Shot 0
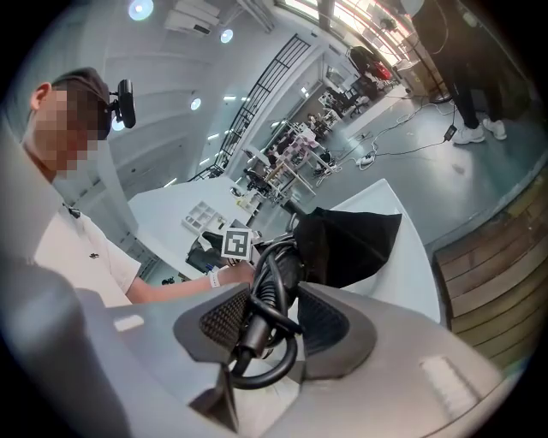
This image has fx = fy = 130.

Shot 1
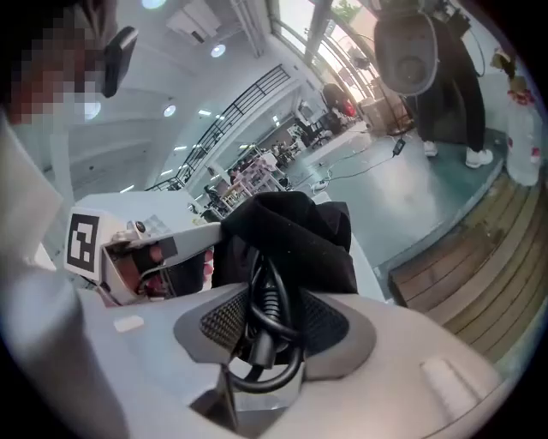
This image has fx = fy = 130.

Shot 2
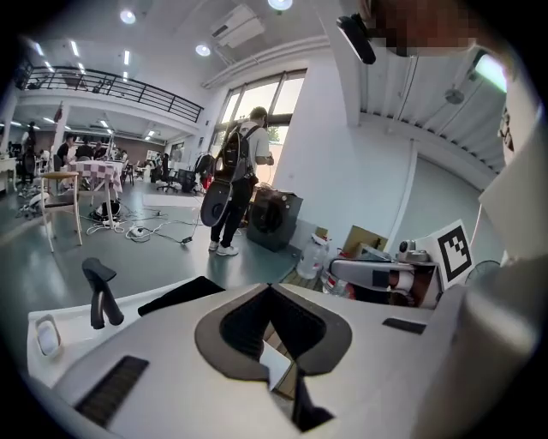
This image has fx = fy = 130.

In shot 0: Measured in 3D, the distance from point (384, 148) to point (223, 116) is 7.71 metres.
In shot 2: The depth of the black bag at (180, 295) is 0.30 metres.
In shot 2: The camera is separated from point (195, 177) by 4.28 metres.
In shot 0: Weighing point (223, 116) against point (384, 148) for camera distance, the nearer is point (384, 148).
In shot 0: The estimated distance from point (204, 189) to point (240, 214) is 1.67 metres.
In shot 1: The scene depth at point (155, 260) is 0.10 metres.
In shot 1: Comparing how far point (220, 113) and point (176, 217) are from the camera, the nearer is point (176, 217).
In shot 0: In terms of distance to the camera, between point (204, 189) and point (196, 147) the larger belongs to point (196, 147).
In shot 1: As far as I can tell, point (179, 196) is 4.56 metres from the camera.
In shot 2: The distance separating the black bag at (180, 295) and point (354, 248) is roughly 2.29 metres.
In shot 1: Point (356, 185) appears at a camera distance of 1.10 metres.
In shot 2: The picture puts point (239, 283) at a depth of 1.10 metres.
